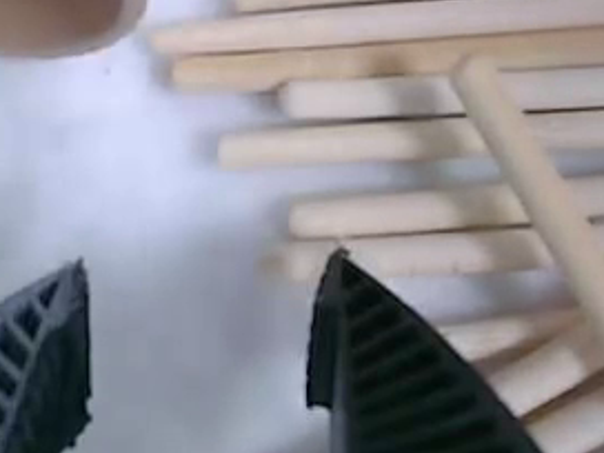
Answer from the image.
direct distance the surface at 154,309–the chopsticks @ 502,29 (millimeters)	70
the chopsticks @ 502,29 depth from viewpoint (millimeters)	162
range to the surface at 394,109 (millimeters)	160
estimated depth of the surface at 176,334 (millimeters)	159
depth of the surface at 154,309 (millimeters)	159
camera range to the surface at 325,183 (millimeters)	163
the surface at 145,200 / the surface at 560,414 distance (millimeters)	68
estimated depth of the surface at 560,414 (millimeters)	151
